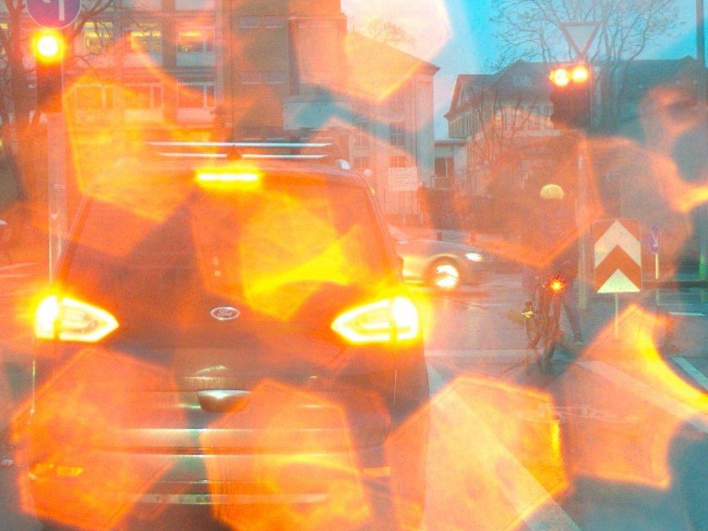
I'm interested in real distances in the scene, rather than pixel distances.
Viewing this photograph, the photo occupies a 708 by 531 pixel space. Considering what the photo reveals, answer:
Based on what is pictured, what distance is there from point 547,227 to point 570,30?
399 centimetres

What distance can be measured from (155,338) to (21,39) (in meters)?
8.55

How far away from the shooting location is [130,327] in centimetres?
478

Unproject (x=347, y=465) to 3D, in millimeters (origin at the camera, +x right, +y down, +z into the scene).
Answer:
(-26, 768, 4719)

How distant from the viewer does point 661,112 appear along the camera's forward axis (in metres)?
12.4

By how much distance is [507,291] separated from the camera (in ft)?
41.7

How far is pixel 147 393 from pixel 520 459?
27.8 ft

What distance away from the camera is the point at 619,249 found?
1253 cm

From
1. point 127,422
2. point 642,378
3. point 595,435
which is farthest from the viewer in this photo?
point 595,435

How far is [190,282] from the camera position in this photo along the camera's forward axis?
472 centimetres

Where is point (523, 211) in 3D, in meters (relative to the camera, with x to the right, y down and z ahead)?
(1.84, -0.56, 12.65)

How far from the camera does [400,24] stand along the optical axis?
1573 cm

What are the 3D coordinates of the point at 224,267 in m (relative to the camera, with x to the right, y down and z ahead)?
(-0.52, 0.01, 4.68)

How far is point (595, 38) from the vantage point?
610 inches

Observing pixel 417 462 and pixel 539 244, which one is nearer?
pixel 417 462

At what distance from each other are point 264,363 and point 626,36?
1194 cm

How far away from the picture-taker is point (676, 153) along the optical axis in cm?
1244

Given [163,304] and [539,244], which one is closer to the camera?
[163,304]

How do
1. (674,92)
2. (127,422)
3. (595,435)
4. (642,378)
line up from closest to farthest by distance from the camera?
1. (127,422)
2. (642,378)
3. (595,435)
4. (674,92)

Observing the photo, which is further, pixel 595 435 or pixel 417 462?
pixel 595 435

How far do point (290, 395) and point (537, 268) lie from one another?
27.2ft

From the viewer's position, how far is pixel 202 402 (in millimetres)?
4653

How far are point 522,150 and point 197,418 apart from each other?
8588 millimetres
